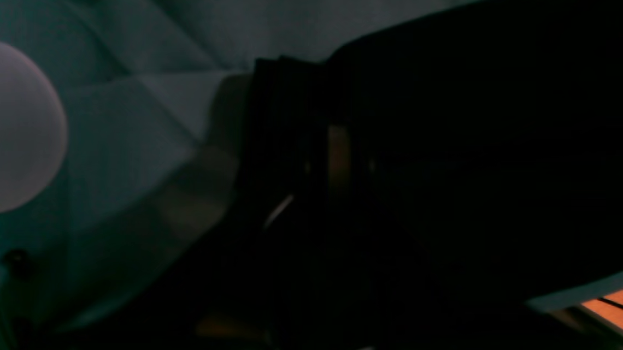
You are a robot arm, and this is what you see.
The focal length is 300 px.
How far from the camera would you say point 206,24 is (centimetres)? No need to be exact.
About 15 cm.
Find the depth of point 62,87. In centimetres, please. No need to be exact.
About 15 cm.
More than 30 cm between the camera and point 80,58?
Nope.
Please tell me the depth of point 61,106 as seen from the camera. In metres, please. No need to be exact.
About 0.15 m.
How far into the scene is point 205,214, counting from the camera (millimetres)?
About 160 mm.
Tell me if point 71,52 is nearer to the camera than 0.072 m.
Nope.
